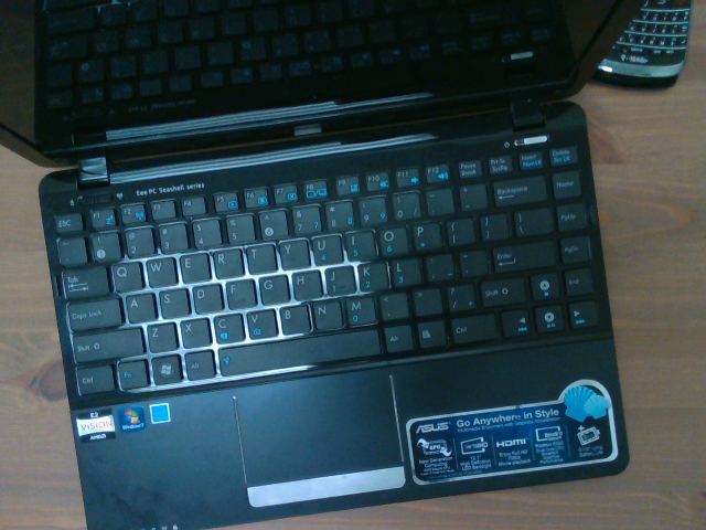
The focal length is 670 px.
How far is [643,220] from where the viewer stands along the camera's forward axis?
34.1 cm

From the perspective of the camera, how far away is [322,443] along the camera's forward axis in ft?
1.06

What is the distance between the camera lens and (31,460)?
0.35 m

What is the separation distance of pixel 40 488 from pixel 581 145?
322 millimetres

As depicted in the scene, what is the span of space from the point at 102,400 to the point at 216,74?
0.17 m

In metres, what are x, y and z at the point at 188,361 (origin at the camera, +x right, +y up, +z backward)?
(-0.081, -0.050, -0.325)

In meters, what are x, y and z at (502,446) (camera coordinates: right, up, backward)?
(0.071, -0.090, -0.322)

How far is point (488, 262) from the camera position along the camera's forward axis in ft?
1.07

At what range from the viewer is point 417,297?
32.6cm

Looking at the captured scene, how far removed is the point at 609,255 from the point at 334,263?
13.9cm

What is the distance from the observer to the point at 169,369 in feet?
1.07

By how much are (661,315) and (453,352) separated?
0.11 metres

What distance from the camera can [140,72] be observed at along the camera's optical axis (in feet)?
1.05

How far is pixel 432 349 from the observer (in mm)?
324

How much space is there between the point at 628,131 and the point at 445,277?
12.2 cm

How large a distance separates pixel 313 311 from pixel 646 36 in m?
0.22

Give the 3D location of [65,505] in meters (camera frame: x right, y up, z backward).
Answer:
(-0.147, -0.125, -0.343)

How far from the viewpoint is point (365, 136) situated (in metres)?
0.33
